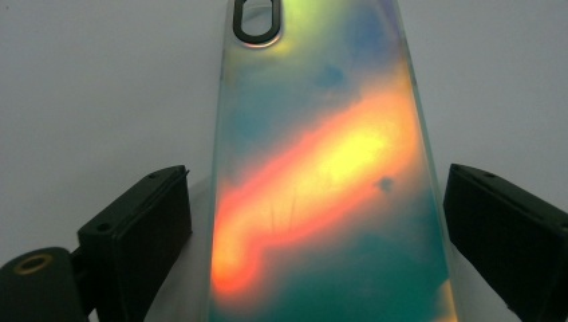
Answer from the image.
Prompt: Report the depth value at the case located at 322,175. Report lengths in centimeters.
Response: Close to 9.2 cm.

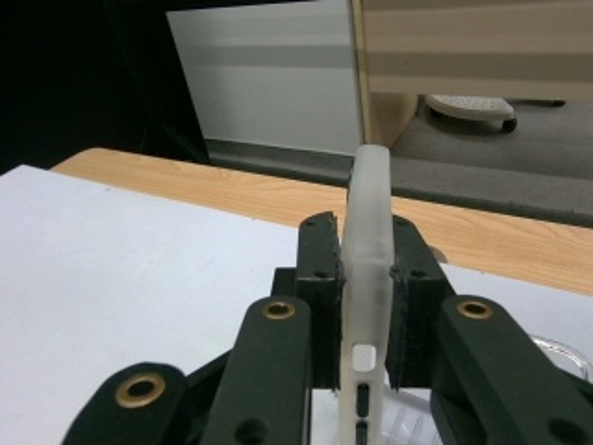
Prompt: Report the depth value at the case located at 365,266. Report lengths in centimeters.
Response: Close to 8.0 cm.

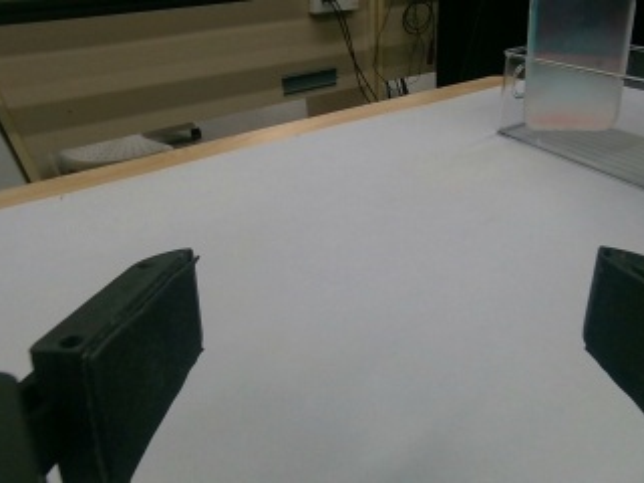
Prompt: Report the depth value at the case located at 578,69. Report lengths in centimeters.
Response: Close to 31.5 cm.

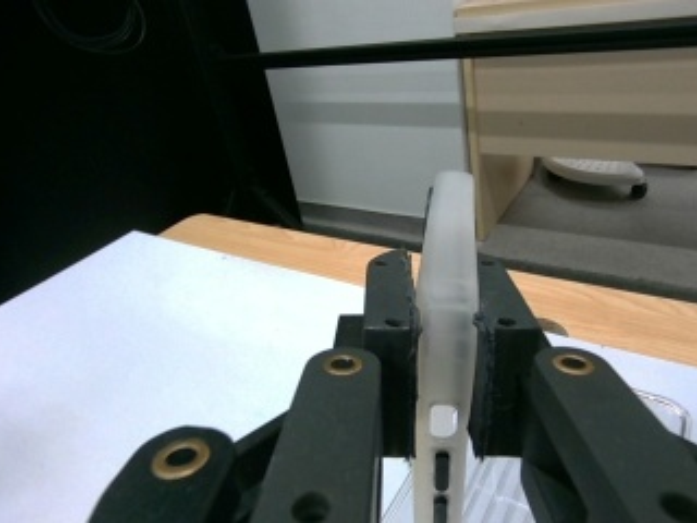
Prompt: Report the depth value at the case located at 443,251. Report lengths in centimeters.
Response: Close to 9.2 cm.

